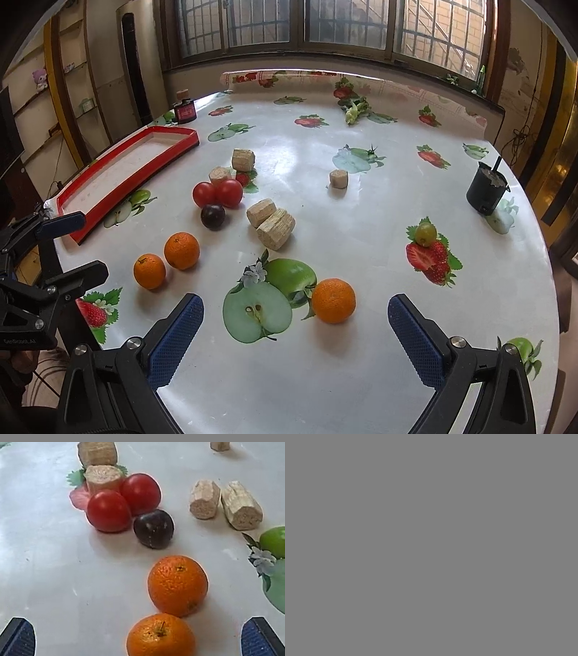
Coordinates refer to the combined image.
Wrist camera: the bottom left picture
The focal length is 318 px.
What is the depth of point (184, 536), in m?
0.24
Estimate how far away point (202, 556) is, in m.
0.23
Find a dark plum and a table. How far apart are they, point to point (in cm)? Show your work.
Dark plum: pixel (154, 528), depth ≈ 22.2 cm
Table: pixel (50, 600), depth ≈ 20.2 cm
Difference in the image plane ≈ 8.4 cm
Depth difference = 22.2 − 20.2 = 2.0 cm
Straight-line distance = √(difference in the image plane² + depth difference²) = √(8.4² + 2.0²) = 8.6 cm
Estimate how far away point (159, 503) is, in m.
0.27
